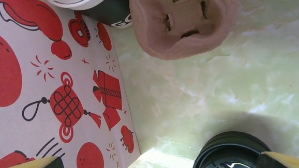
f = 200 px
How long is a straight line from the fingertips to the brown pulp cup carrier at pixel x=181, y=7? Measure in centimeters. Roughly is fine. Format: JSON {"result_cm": 20}
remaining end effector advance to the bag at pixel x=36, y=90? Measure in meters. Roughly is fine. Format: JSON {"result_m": 0.07}
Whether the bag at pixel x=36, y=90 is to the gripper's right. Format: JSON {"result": false}
